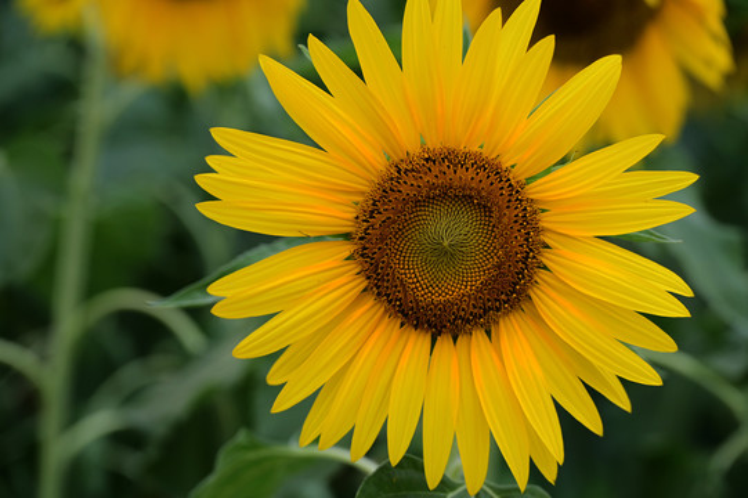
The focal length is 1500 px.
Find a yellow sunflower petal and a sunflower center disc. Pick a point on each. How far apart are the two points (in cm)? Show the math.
Yellow sunflower petal: pixel (274, 192), depth: about 54.5 cm
Sunflower center disc: pixel (448, 240), depth: about 58.4 cm
Offset across the image: about 6.7 cm
Depth offset = 58.4 - 54.5 = 3.9 cm
Straight-line distance = sqrt(offset across the image^2 + depth offset^2) = sqrt(6.7^2 + 3.9^2) = 7.8 cm
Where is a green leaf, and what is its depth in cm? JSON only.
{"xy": [238, 263], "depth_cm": 55.7}
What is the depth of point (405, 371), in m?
0.558
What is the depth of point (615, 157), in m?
0.527
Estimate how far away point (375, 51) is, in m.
0.531
